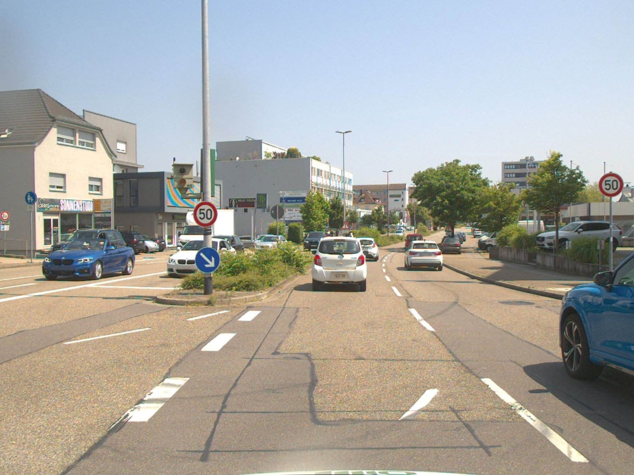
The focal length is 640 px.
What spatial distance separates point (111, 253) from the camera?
74.0 feet

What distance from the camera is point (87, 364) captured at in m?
7.73

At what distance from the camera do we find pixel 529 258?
113 feet

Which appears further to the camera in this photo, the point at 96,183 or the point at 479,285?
the point at 96,183

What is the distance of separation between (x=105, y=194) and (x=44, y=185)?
25.1 feet

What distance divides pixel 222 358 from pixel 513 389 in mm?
3635

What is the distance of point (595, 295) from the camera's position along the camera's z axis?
6857 millimetres

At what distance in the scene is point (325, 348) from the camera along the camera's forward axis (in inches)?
357

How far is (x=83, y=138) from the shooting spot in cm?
5216

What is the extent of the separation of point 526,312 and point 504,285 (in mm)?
8043

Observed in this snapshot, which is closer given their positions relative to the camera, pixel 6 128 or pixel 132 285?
pixel 132 285

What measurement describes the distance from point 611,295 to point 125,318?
8523 millimetres

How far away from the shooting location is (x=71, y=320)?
38.8 feet

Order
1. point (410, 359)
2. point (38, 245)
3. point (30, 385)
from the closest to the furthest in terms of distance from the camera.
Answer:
point (30, 385), point (410, 359), point (38, 245)

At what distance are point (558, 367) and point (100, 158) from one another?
169ft

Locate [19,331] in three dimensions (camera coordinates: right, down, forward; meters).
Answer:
(-4.77, 1.44, 10.38)

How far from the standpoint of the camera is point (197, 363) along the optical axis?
7.85 m

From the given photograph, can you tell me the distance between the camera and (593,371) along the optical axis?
6990 millimetres

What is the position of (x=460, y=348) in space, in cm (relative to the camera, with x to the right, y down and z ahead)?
(205, 152, 909)

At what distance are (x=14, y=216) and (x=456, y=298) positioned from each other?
3970 centimetres

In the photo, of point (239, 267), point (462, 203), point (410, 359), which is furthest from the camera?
point (462, 203)

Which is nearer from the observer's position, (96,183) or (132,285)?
(132,285)

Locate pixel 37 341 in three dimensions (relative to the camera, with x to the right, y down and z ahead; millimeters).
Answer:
(-4060, 1438, 9409)
